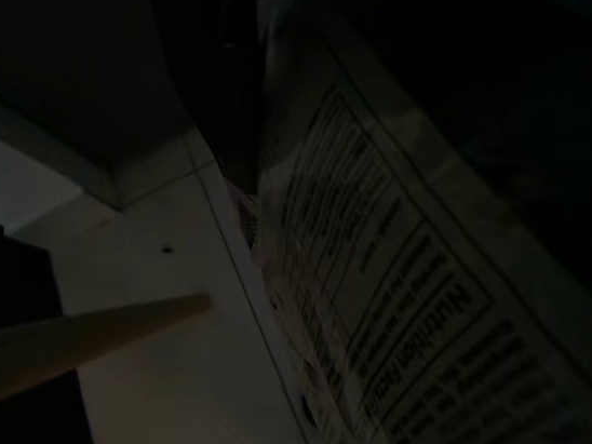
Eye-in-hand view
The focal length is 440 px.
How far off is point <521, 268> from whoever took this picture in cm? Just the number. 6.3
Compute the norm of the vector from point <283, 18> to point <521, 268>. Give it in cm. Just the number. 5.6
At what distance from the camera does point <559, 277> appear in cm? Just the number. 6.1
camera to point <493, 305> distance pls
Give it in cm. Just the number. 6.5
